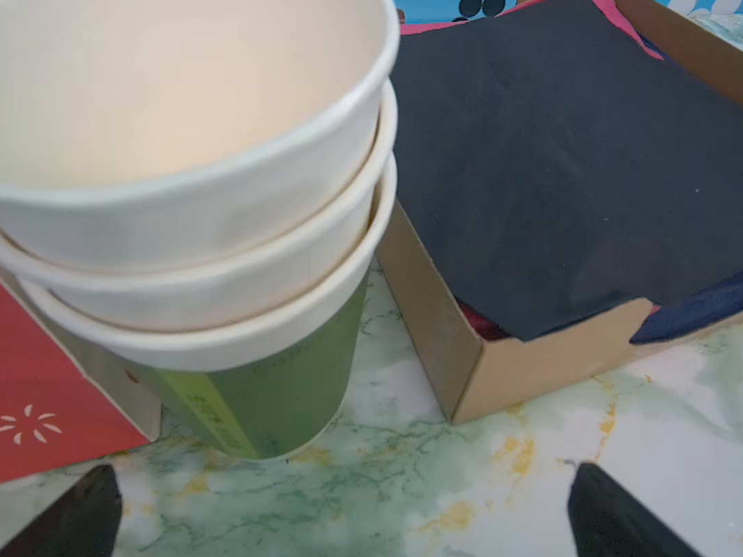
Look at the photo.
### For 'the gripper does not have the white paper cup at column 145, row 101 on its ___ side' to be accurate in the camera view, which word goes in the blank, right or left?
right

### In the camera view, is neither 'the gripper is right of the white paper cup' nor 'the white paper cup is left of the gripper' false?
yes

